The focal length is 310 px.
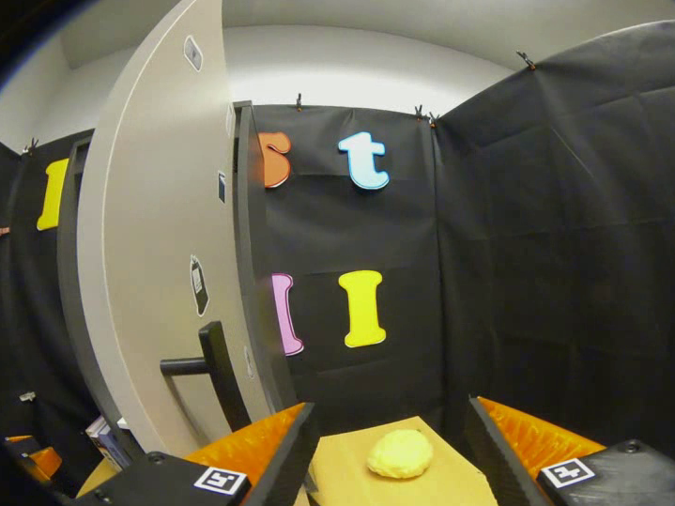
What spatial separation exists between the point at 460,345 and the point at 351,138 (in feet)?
3.009

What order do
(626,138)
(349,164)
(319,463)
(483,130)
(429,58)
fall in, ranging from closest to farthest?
1. (626,138)
2. (319,463)
3. (483,130)
4. (349,164)
5. (429,58)

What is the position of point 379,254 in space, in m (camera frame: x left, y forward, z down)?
(-0.143, 1.014, 0.007)

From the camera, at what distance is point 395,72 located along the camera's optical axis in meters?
1.164

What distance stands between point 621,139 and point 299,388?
1.183 meters

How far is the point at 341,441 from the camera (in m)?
0.711

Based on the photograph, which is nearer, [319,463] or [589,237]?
[589,237]

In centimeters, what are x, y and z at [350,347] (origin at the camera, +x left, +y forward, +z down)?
(-3.8, 97.4, 36.3)

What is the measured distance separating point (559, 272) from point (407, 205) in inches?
23.95

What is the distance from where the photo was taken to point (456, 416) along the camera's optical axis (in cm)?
95.5

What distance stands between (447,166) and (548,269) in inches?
23.23

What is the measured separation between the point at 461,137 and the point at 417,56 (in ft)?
2.585

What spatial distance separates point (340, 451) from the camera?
665mm

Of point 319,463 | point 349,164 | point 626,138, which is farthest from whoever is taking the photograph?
point 349,164

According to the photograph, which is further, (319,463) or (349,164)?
(349,164)

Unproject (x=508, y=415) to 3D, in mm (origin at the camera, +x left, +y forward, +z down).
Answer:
(-70, 96, 79)

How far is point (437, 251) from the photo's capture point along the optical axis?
1070 mm

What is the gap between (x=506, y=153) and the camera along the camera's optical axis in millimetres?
705

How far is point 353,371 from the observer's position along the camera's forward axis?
3.186ft

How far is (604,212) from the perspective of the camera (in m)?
0.427

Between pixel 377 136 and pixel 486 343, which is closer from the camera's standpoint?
pixel 486 343

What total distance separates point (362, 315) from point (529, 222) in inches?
24.42

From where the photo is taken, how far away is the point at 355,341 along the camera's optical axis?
97.9 centimetres
